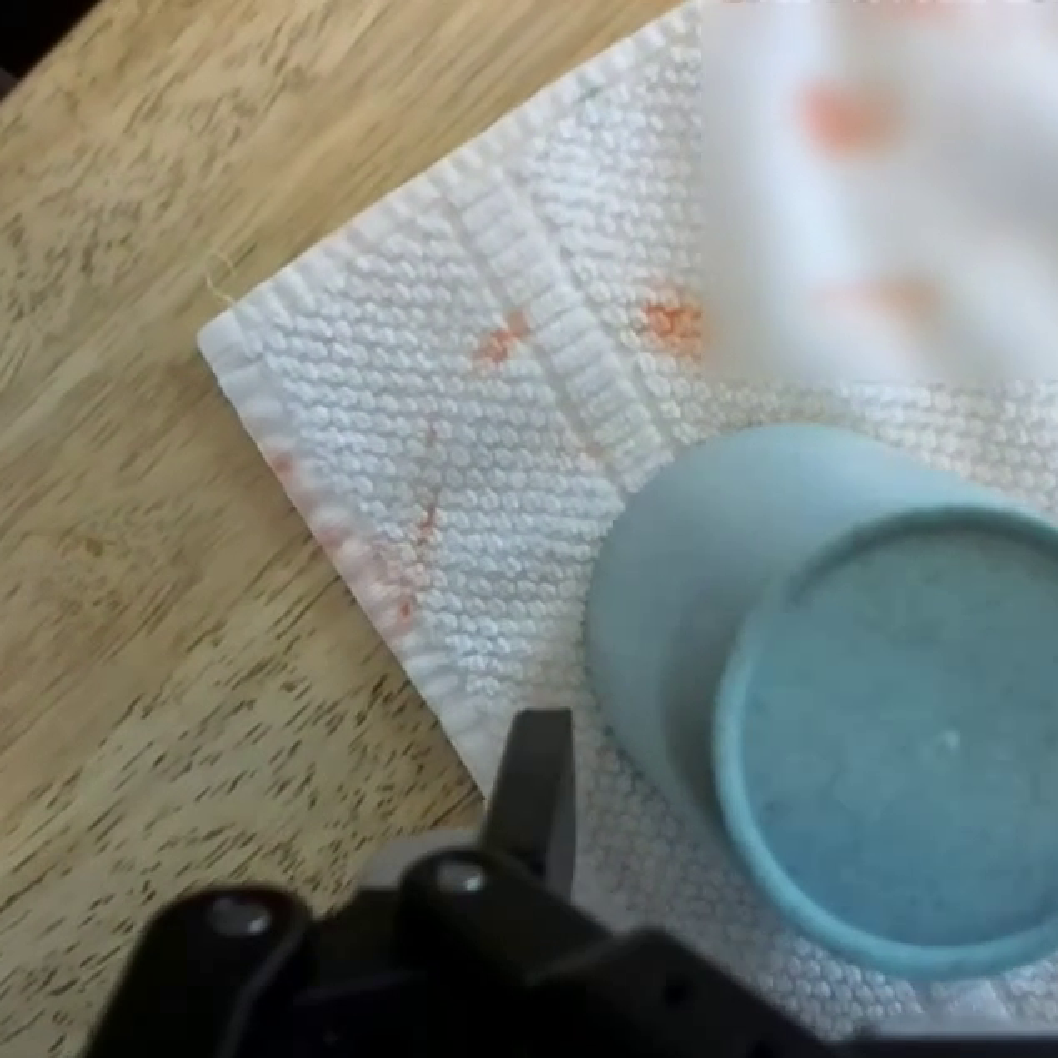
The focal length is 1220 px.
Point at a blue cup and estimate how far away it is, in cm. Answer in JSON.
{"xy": [885, 668], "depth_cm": 13.4}
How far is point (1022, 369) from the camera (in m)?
0.260
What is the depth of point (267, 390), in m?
0.253
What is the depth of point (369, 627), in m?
0.264
